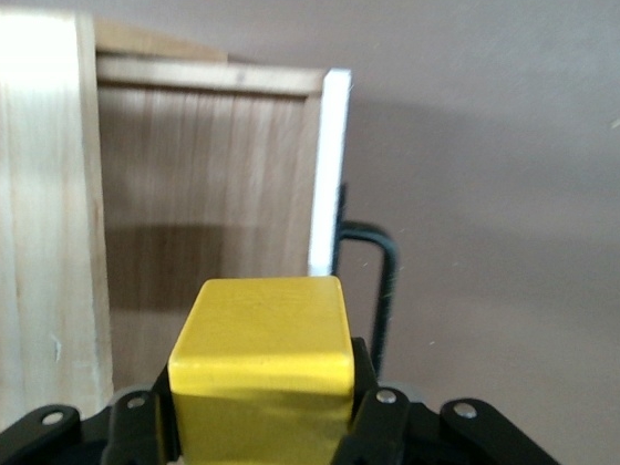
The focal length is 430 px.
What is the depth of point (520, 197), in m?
0.35
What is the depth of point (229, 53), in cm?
35.1
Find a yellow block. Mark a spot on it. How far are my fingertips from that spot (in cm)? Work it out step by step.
Where the fingertips would meet: pixel (272, 358), depth: about 16.4 cm
Yellow block: pixel (261, 363), depth: about 11.6 cm
Forward = object depth - fingertip depth = 11.6 - 16.4 = -4.8 cm
Right of the fingertips: about 0.0 cm
Down from the fingertips: about -1.6 cm
Straight-line distance = sqrt(forward^2 + right^2 + down^2) = sqrt((-4.8)^2 + 0.0^2 + (-1.6)^2) = 5.1 cm
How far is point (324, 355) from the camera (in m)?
0.12
